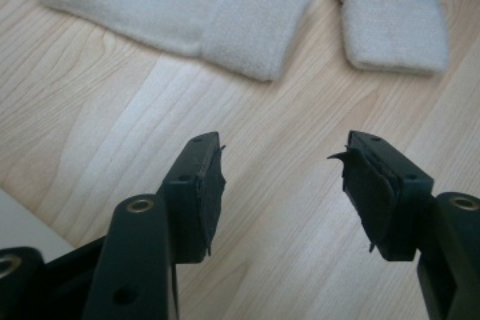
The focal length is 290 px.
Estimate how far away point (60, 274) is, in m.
0.064
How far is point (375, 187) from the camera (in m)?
0.087
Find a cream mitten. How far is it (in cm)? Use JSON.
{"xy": [394, 30], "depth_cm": 19.3}
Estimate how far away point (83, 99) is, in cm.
17.3
